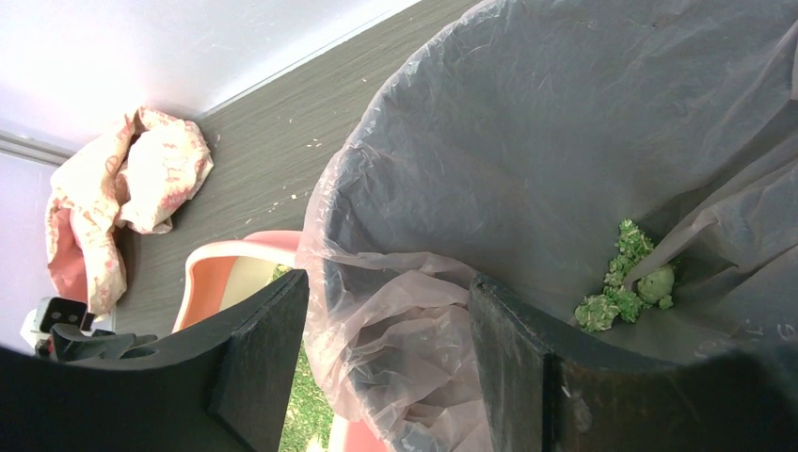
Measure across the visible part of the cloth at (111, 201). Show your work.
True size ≈ 35.0 cm
Opposite edges: (52, 281), (174, 118)
Apparent size = √((174 - 52)² + (281 - 118)²) = 204 px
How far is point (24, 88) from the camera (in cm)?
63.1
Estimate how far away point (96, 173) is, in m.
0.629
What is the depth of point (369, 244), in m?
0.216
